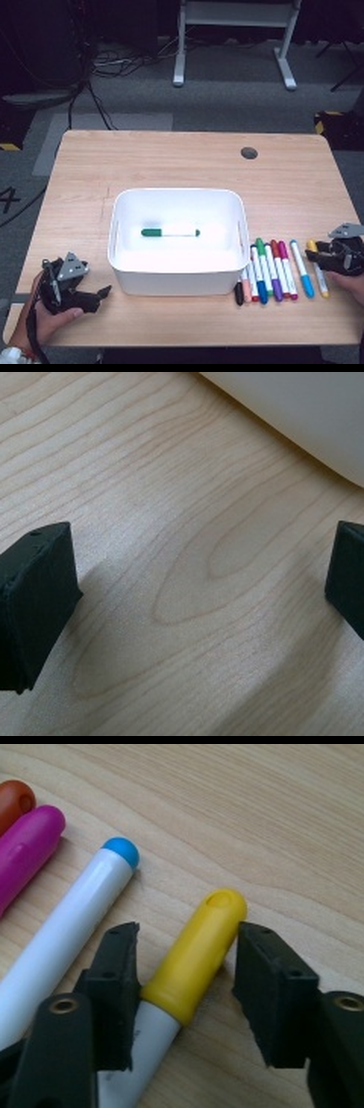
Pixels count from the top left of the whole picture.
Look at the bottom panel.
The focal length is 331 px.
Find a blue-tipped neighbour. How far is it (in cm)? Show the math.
Pixel: (59, 943)
Opposite edges: (32, 940), (69, 967)
Size in the image = sqrt((69 - 32)**2 + (967 - 940)**2) = 46 px
Physical size ~ 1.4 cm
Distance = focal length * physical size / size in the image = 331 * 1.4 / 46 = 10.1 cm
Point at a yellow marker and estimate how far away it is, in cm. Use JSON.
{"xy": [196, 961], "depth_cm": 10.3}
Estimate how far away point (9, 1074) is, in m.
0.061
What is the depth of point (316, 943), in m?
0.119
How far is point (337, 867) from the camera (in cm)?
13.2
